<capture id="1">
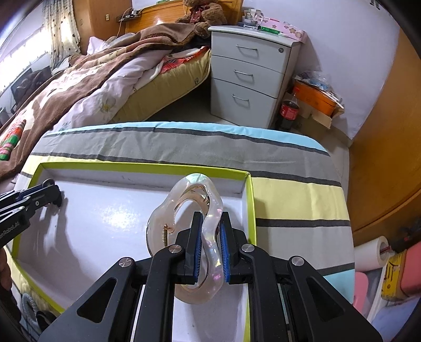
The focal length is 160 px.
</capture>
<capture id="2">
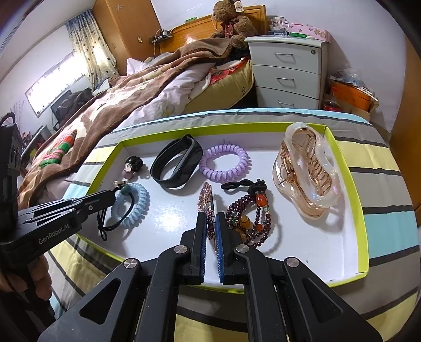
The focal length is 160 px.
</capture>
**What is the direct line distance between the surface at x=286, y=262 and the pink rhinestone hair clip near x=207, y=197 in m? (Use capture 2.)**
0.10 m

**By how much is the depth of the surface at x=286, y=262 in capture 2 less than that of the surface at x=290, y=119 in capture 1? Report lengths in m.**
0.73 m

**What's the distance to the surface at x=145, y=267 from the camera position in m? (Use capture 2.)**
0.07 m

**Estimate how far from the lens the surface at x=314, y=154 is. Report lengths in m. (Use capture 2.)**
0.12 m

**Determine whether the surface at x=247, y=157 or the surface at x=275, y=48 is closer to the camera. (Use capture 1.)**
The surface at x=247, y=157

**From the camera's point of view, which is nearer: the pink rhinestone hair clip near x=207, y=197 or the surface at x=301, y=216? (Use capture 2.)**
The surface at x=301, y=216

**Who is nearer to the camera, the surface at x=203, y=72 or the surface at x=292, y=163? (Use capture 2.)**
The surface at x=292, y=163

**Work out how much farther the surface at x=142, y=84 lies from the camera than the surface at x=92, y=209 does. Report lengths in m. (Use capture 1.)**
0.40 m

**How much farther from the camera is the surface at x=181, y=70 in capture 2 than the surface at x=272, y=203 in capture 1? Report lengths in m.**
0.46 m

